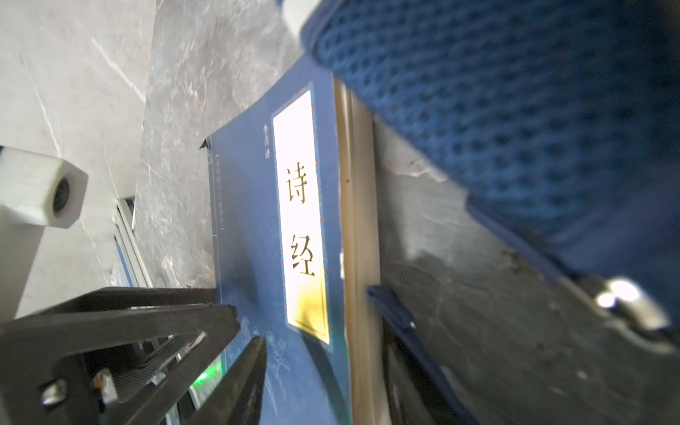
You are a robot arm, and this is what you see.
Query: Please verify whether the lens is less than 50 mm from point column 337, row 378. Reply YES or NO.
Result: NO
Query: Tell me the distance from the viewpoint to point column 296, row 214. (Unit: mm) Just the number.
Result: 100
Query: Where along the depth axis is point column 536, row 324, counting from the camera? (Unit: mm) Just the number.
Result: 68
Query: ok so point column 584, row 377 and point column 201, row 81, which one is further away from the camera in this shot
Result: point column 201, row 81
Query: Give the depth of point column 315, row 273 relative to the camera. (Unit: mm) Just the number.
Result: 92
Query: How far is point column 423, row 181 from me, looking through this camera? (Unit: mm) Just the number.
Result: 86
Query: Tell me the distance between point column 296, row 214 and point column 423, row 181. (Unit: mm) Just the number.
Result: 51
